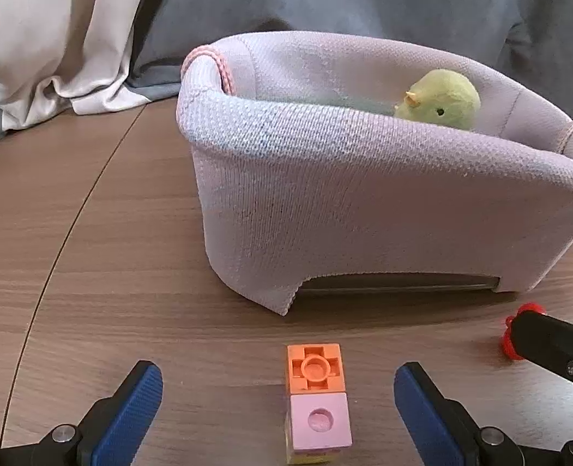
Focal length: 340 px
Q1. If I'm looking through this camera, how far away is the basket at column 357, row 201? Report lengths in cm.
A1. 11.8 centimetres.

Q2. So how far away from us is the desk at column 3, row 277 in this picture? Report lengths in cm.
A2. 17.7 centimetres.

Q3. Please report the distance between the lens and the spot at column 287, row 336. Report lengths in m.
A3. 0.164 metres.

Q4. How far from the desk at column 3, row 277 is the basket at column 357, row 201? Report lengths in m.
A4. 0.239 metres.

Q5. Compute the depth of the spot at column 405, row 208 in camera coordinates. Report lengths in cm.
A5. 12.1 centimetres.

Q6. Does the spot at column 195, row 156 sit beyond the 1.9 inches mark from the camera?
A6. Yes.

